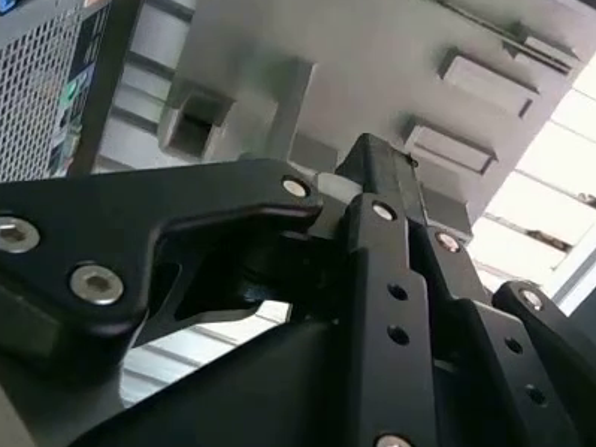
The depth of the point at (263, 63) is 34.8 cm.
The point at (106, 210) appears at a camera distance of 9.0 cm.
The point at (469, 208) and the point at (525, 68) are 10.0 cm apart.
